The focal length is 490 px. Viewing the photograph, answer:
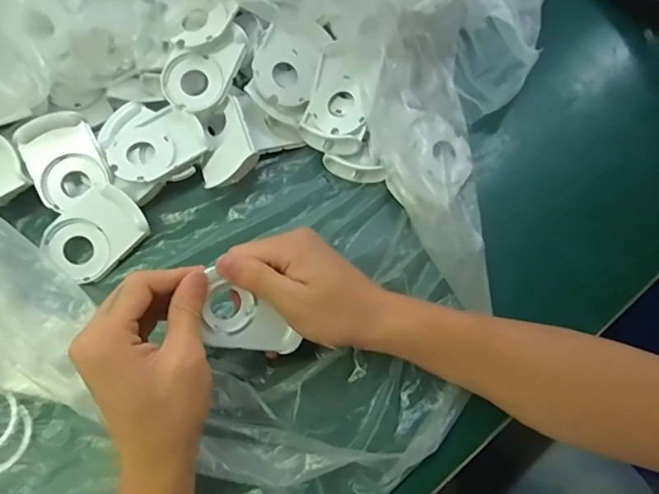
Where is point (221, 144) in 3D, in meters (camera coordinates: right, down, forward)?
(-0.093, -0.088, 0.417)

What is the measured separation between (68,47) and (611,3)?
1.712 ft

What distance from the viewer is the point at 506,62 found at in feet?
1.499

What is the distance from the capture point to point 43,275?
0.354 metres

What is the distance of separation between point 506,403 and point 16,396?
350mm

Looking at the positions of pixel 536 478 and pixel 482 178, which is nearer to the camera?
pixel 482 178

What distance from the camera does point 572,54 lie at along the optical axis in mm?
472

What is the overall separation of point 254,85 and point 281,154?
63 millimetres

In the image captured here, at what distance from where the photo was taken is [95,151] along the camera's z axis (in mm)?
413

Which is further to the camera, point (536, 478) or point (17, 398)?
point (536, 478)

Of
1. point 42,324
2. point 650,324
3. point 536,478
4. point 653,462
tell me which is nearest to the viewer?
point 653,462

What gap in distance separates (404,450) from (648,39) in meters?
0.451

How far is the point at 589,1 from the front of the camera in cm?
50.5

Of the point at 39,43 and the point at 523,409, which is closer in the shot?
the point at 523,409

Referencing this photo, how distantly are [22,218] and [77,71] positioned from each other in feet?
0.445

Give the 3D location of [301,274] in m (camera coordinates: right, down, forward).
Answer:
(-0.018, 0.018, 0.312)

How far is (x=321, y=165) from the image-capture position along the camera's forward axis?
42.9 centimetres

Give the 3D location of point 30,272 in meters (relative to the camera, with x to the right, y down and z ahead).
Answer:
(-0.216, 0.018, 0.351)

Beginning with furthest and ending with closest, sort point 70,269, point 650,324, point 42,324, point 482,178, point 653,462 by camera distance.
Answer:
point 650,324, point 482,178, point 70,269, point 42,324, point 653,462

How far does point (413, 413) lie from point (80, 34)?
0.412 meters

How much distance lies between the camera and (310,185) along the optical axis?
0.420 metres

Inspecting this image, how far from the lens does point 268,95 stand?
41.4cm

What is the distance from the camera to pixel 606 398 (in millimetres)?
301
